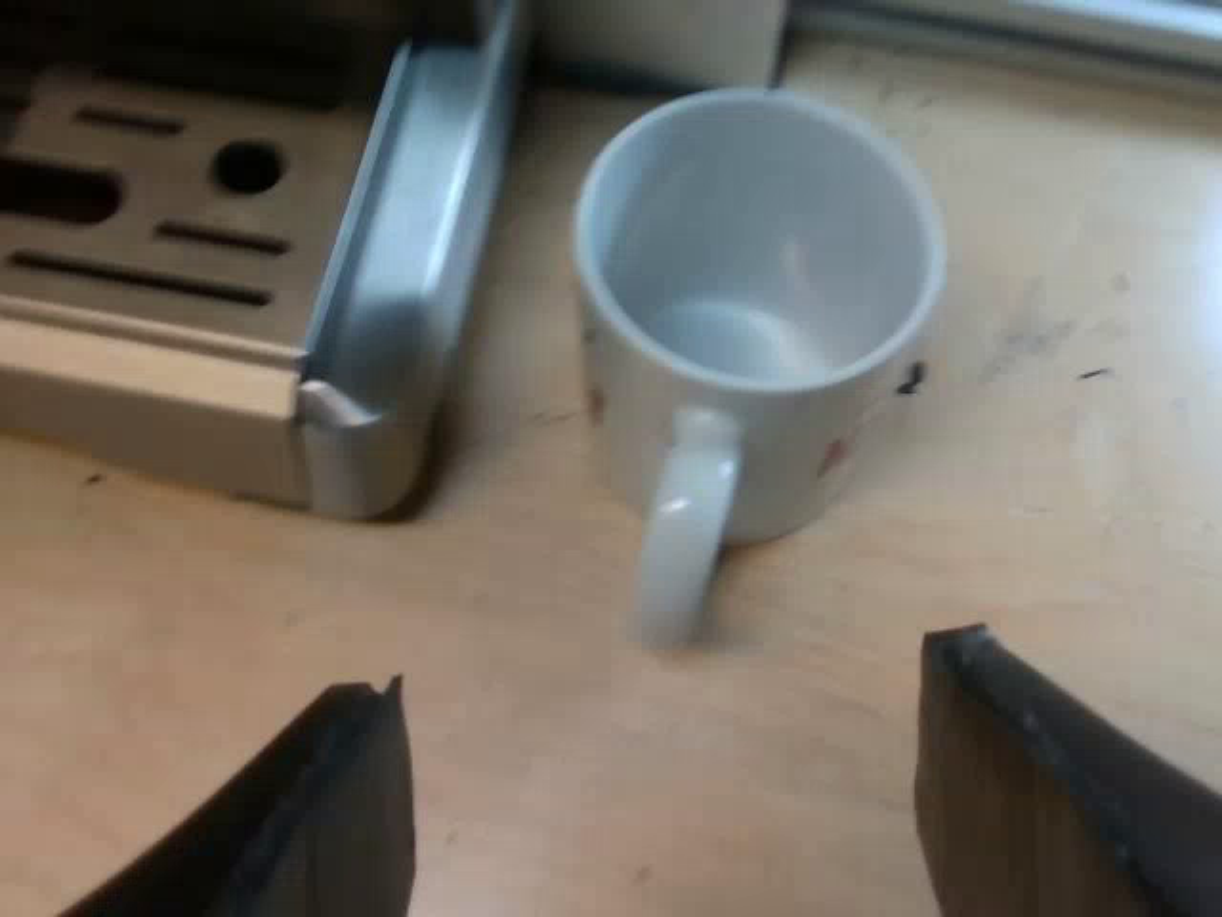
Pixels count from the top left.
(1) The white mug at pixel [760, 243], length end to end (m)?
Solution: 0.115 m
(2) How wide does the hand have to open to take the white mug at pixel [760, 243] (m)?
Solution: 0.076 m
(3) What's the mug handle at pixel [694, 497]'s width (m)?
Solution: 0.016 m
